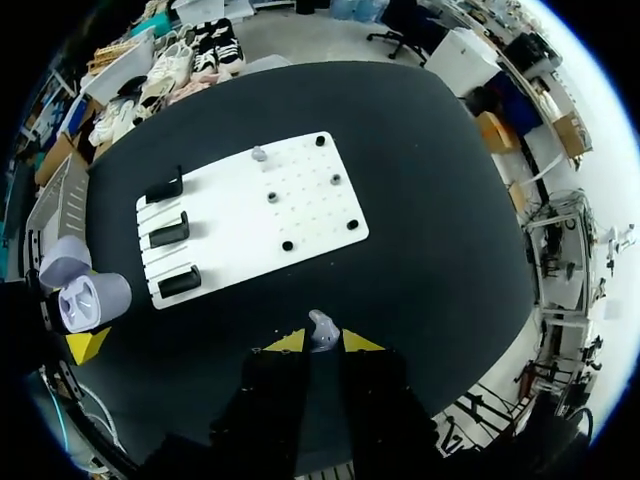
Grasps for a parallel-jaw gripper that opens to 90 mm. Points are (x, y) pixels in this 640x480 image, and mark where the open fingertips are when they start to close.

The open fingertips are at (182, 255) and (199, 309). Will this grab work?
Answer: Yes

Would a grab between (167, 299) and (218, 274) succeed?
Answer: Yes

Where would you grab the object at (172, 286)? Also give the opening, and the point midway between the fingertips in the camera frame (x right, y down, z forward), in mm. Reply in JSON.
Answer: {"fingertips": [[183, 265], [195, 299]], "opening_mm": 42, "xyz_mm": [-157, 37, 207]}

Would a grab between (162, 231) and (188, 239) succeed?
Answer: No

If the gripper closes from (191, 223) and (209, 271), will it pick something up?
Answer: No

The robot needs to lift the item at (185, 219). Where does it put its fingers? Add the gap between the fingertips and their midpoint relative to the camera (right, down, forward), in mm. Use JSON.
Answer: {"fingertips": [[173, 219], [179, 251]], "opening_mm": 42, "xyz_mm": [-181, -20, 212]}

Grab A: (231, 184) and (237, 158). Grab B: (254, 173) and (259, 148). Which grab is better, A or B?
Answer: B

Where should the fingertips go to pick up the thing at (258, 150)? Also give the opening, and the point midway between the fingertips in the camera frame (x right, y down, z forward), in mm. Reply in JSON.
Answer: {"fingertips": [[250, 172], [269, 152]], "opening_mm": 36, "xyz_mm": [-79, -109, 235]}

